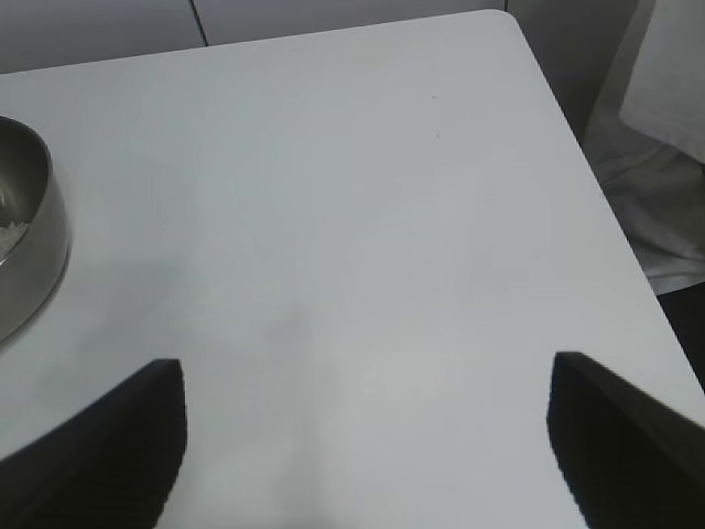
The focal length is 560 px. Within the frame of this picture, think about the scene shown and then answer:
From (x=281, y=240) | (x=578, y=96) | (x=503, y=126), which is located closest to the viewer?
(x=281, y=240)

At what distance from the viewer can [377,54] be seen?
630 mm

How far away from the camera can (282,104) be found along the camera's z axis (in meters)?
0.575

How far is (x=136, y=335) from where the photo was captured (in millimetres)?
397

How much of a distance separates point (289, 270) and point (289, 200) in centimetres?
7.8

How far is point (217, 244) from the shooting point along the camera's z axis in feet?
1.481

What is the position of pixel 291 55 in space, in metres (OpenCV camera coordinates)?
(-0.073, -0.220, 0.636)

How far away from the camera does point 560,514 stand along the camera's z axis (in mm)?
312

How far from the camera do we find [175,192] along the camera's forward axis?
1.618 feet

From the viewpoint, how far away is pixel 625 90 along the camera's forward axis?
63.1cm

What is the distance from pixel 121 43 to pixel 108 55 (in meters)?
0.024

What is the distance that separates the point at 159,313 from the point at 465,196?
0.261m

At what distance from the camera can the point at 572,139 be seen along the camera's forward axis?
0.521 metres

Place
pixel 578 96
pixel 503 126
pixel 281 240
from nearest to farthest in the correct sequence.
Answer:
pixel 281 240, pixel 503 126, pixel 578 96

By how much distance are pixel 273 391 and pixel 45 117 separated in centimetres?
40.0

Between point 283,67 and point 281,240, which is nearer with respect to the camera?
point 281,240

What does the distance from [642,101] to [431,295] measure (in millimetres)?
322

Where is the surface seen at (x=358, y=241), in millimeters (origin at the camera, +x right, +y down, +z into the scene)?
(2, -8, 448)

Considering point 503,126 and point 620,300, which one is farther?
point 503,126

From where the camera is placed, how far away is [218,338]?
39.3cm

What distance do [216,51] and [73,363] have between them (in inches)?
15.85

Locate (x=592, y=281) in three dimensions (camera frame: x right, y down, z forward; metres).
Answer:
(0.172, 0.021, 0.415)
